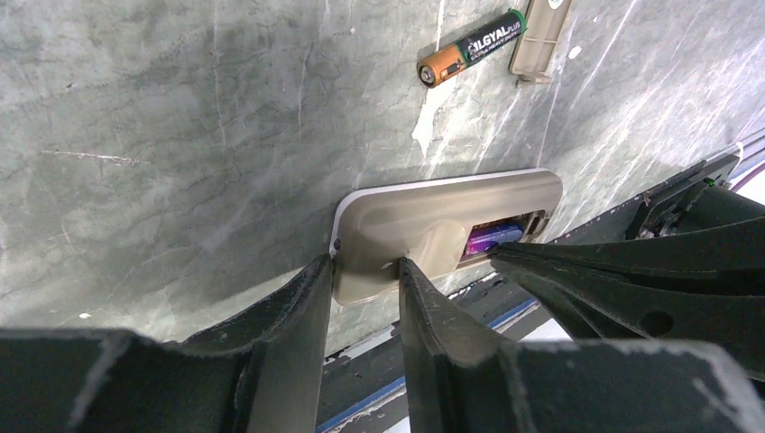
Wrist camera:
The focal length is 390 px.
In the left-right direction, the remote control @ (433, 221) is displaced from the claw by 2.6 centimetres right.
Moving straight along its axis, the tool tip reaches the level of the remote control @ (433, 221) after 1.5 centimetres.
